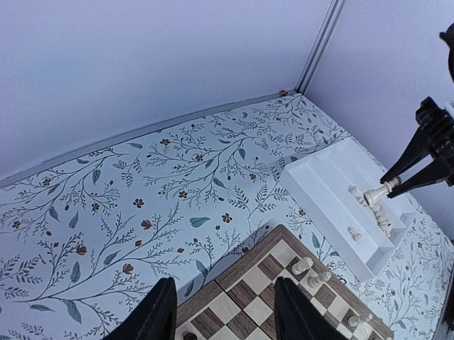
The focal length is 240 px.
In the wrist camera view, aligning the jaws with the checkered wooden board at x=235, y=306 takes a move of 1.3 cm to the right and 18.6 cm down.
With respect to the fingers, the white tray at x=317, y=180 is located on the right.
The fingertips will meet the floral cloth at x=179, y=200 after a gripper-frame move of 7.5 cm to the left, 12.7 cm down and 26.1 cm forward.
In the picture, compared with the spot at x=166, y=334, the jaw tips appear higher.
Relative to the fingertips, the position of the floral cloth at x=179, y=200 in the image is higher.
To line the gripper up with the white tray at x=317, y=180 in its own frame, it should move 19.3 cm to the right and 14.7 cm down.
